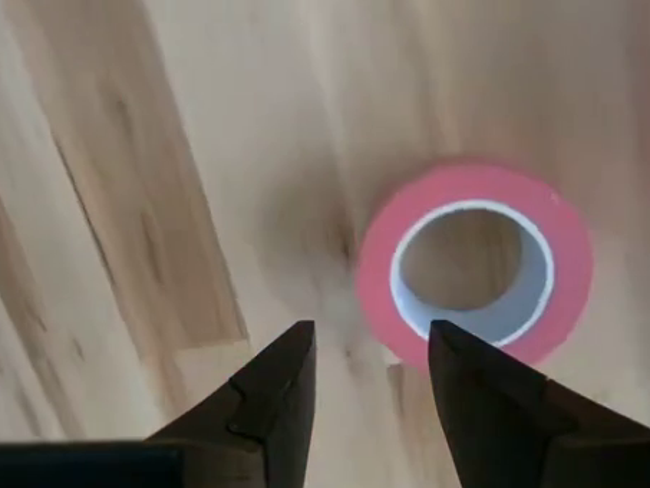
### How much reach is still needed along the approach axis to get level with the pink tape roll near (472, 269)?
1.6 inches

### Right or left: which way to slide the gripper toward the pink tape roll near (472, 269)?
Right

